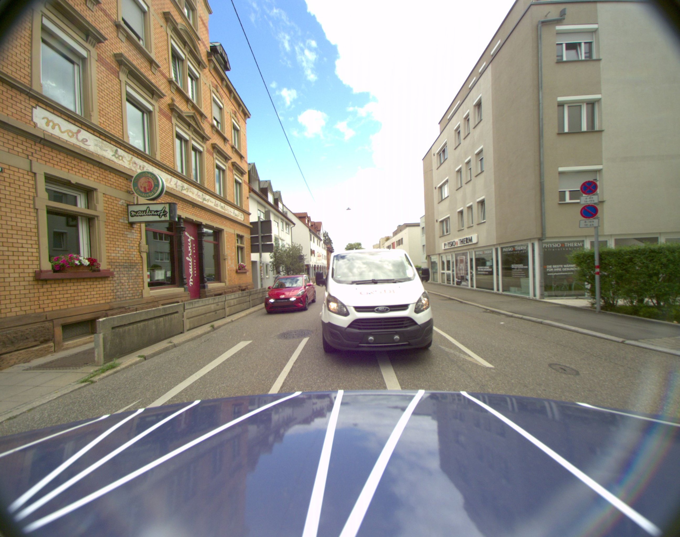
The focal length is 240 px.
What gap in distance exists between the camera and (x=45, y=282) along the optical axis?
4715mm

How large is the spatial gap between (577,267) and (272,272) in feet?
75.8

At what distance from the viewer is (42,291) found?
475 cm

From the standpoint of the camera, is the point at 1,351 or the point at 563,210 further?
the point at 563,210

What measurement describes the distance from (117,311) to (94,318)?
567 millimetres

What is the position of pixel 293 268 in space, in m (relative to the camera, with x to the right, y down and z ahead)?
(-5.35, -0.33, 26.92)

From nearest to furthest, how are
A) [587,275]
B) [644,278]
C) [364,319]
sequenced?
[364,319], [644,278], [587,275]

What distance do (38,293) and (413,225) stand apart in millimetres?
55436

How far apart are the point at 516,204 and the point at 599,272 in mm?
4975

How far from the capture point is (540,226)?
30.9 feet

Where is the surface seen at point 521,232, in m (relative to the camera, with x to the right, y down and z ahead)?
(7.80, -1.67, 10.32)

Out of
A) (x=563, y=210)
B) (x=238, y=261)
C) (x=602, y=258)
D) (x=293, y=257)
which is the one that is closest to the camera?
(x=602, y=258)

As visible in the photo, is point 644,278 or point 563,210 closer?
point 644,278

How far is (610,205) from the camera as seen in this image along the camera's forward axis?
9.33 meters

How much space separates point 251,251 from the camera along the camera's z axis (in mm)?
15564

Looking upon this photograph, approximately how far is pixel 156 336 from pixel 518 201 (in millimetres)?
13657

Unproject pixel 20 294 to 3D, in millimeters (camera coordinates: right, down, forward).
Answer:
(-5953, 423, 4425)

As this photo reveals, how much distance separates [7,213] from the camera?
430 centimetres

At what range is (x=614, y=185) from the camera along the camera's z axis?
30.5ft

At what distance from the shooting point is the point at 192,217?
9492 mm

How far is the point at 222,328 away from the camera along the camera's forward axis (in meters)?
7.54

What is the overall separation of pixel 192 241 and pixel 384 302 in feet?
30.2

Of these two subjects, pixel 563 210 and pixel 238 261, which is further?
pixel 238 261
